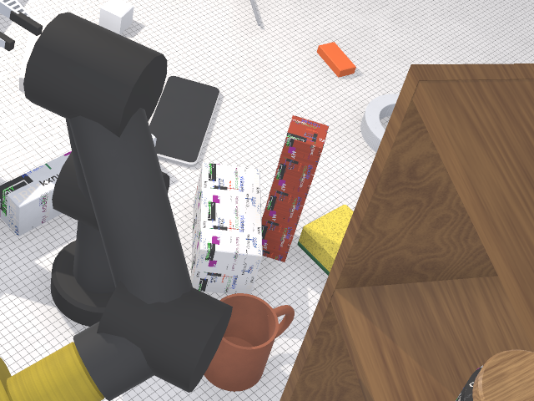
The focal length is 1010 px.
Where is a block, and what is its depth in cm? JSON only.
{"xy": [336, 59], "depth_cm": 145.8}
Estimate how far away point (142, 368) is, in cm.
82.6
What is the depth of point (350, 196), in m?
1.29
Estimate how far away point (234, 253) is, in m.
1.10
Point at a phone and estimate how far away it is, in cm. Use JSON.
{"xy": [183, 119], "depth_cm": 131.7}
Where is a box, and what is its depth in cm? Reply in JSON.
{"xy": [226, 229], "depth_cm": 111.7}
